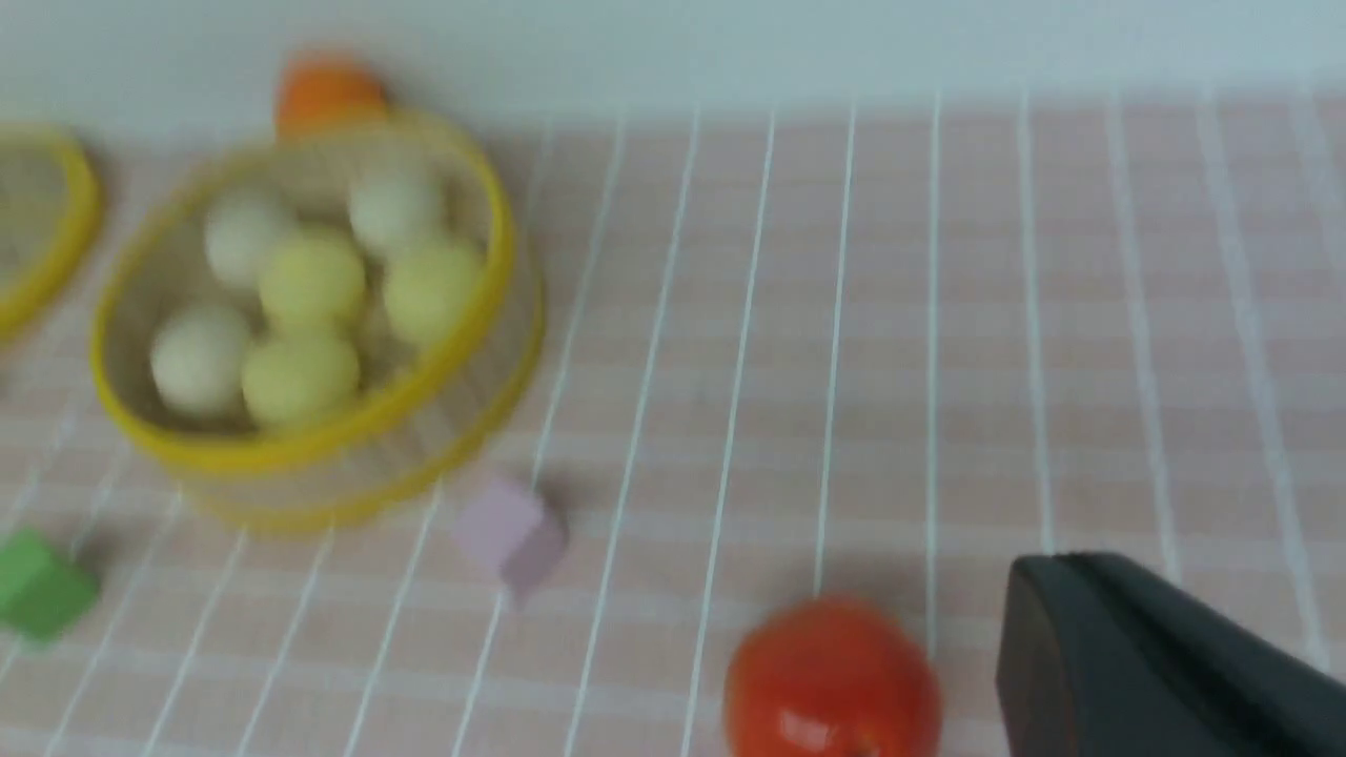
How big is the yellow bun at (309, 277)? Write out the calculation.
True span: about 5.2 cm
Endpoints: (259, 283), (364, 272)
Apparent span = sqrt((364 - 259)^2 + (283 - 272)^2) = 106 px
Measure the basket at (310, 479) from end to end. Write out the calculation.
True span: about 19.7 cm
Endpoints: (114, 420), (515, 241)
Apparent span = sqrt((515 - 114)^2 + (420 - 241)^2) = 439 px
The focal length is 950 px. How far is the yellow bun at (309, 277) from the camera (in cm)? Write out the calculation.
Depth = focal length * true span / apparent span = 950 * 5.2 / 106 = 46.6 cm
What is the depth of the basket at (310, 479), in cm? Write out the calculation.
Depth = focal length * true span / apparent span = 950 * 19.7 / 439 = 42.6 cm
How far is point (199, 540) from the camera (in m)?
0.497
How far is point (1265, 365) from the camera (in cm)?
46.0
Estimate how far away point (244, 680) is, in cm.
44.4
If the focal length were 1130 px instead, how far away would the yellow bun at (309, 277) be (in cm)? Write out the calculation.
Depth = focal length * true span / apparent span = 1130 * 5.2 / 106 = 55.4 cm
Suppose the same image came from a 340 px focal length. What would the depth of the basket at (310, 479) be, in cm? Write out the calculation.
Depth = focal length * true span / apparent span = 340 * 19.7 / 439 = 15.3 cm
